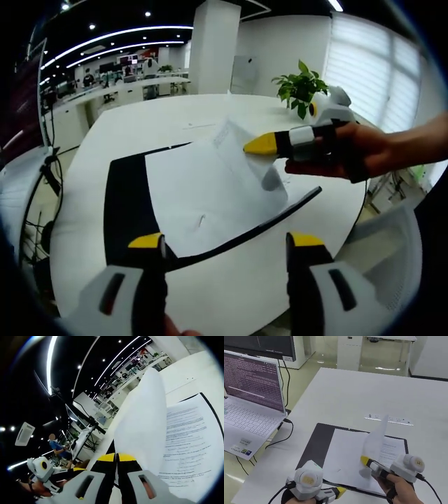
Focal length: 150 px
Looking through the camera, the potted plant located at (300,87) is about 0.712 m away.
A straight line from point (164,51) to the potted plant located at (300,87) would be 7.660 m long.
The camera sees point (157,110) at a depth of 0.669 m.
From where the picture was taken, point (164,51) is about 5.111 m away.
In camera coordinates, point (271,54) has a depth of 2.289 m.
Measured from the camera, point (240,57) is 2.852 m away.
From the lens, point (286,275) is about 0.169 m away.
